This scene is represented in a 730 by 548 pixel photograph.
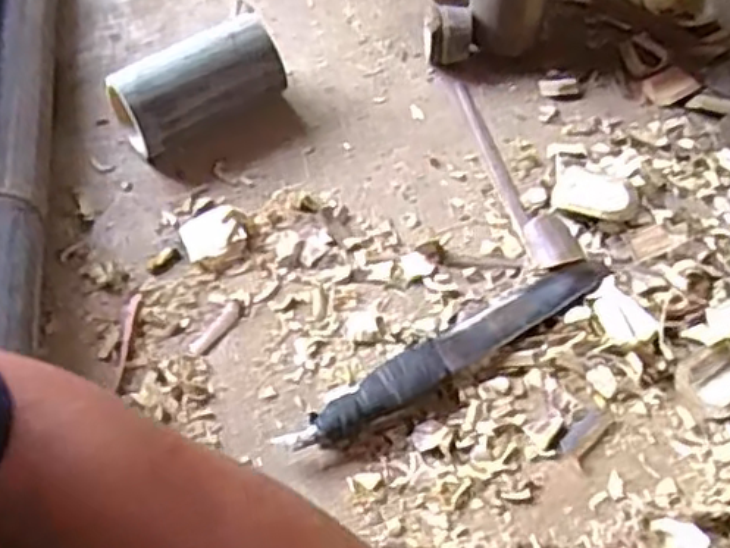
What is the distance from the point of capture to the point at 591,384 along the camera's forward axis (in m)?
0.633

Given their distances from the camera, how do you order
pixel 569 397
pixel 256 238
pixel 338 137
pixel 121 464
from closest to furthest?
1. pixel 121 464
2. pixel 569 397
3. pixel 256 238
4. pixel 338 137

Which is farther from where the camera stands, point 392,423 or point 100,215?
point 100,215

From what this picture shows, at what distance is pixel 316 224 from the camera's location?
72.7 centimetres

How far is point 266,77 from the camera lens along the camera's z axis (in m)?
0.773

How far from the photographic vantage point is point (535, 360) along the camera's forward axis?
2.114 feet

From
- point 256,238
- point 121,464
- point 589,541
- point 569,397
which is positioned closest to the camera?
point 121,464

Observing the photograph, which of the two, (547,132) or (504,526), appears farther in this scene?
(547,132)

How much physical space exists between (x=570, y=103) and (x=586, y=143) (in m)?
0.053

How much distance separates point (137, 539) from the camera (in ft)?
0.837

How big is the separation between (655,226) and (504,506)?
10.36 inches

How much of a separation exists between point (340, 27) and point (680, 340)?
45.9 centimetres

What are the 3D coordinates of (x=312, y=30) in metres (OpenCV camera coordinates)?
(-0.052, -0.243, 0.879)

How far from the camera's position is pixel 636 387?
0.628m

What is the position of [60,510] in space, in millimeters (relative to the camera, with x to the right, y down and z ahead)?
(-85, 66, 252)

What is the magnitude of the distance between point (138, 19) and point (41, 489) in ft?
2.433

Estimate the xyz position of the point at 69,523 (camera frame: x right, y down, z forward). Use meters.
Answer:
(-0.083, 0.070, 0.253)

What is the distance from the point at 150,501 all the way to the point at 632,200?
546mm

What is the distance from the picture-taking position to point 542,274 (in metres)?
0.683

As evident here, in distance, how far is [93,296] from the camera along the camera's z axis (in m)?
0.694

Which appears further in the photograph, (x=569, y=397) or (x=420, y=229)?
(x=420, y=229)

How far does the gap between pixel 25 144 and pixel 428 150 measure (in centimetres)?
32.8

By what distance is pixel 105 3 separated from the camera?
2.996 ft
